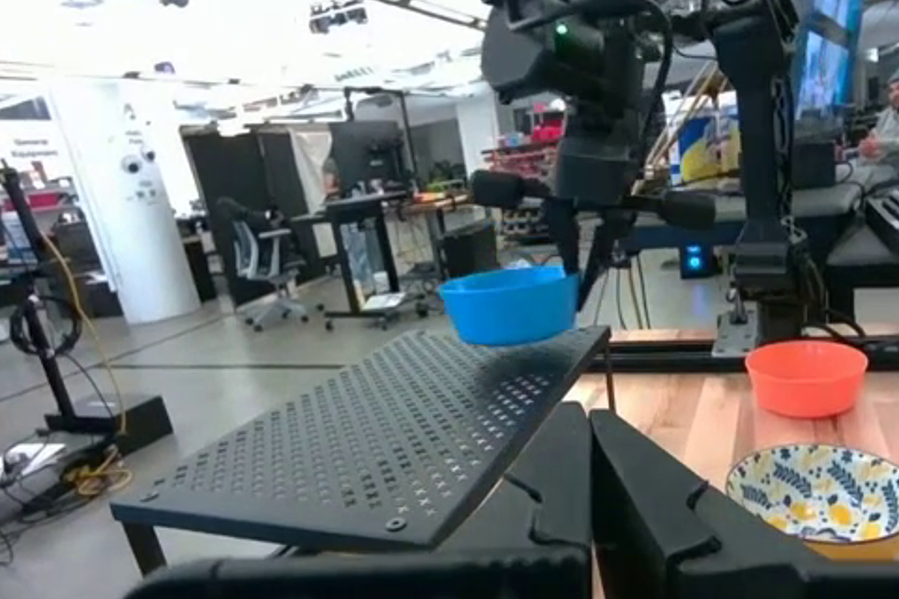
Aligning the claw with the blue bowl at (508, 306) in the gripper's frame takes 37mm to the left and 95mm down.
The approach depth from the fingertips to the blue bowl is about 367mm.
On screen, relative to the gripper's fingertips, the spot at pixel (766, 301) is higher.
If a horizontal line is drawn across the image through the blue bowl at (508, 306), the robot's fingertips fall below it.
